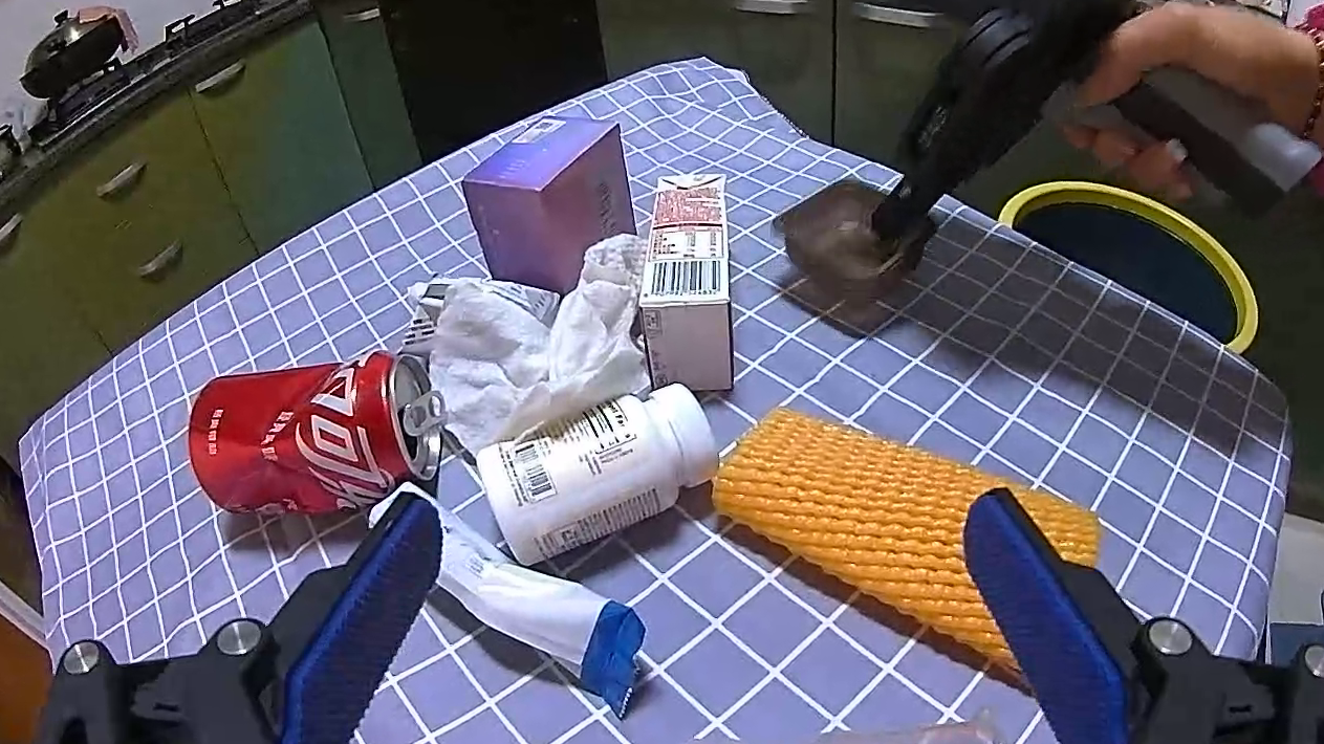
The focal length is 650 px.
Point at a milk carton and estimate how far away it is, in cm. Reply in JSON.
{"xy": [691, 274], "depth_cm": 27.8}
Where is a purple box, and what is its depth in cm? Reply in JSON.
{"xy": [549, 200], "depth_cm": 30.7}
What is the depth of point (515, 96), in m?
1.175
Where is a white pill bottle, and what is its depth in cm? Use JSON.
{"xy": [597, 473], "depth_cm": 21.8}
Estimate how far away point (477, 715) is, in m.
0.188
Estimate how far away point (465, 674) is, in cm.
20.0
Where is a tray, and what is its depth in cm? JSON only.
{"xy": [843, 263], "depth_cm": 32.1}
